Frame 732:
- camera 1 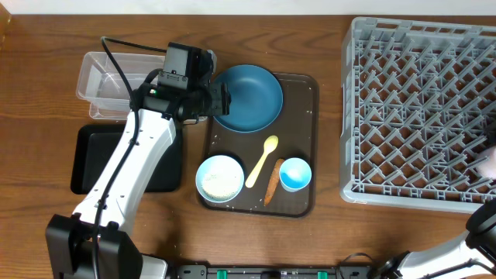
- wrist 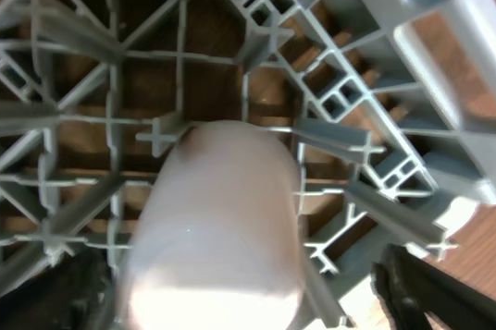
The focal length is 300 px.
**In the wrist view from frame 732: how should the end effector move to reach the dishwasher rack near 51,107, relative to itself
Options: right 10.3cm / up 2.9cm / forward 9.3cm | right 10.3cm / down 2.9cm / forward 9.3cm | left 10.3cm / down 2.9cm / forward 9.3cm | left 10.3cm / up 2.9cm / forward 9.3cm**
left 10.3cm / up 2.9cm / forward 9.3cm

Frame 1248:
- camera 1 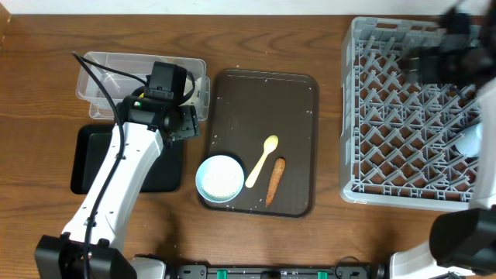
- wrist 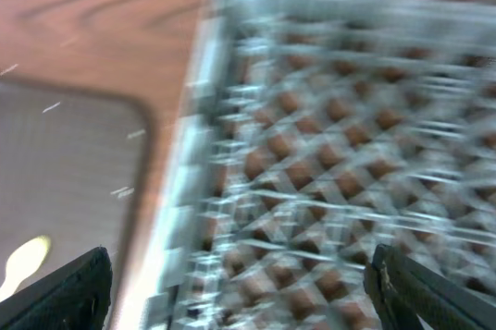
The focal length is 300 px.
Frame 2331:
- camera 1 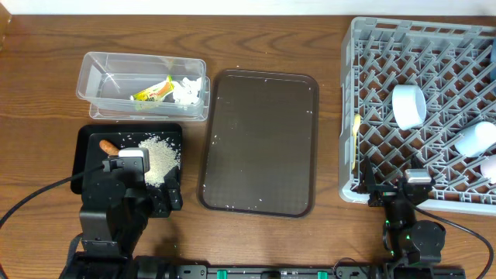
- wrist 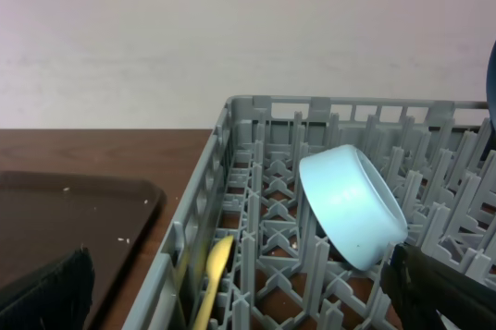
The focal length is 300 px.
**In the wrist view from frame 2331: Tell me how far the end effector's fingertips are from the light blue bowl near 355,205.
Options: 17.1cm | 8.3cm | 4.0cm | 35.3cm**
17.1cm

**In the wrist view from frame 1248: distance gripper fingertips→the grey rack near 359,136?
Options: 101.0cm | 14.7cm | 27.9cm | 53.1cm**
27.9cm

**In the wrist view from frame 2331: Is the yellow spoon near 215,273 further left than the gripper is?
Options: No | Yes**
Yes

